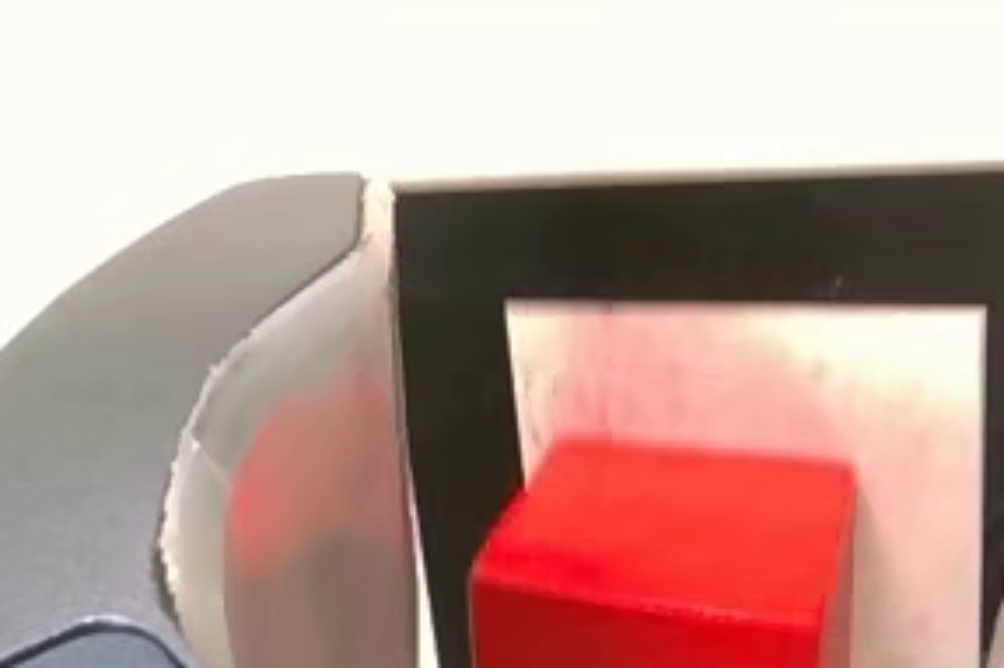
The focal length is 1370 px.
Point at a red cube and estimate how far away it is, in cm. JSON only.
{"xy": [655, 585], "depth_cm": 15.6}
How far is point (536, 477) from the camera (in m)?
0.18
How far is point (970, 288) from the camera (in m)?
0.17
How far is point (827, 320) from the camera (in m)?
0.17
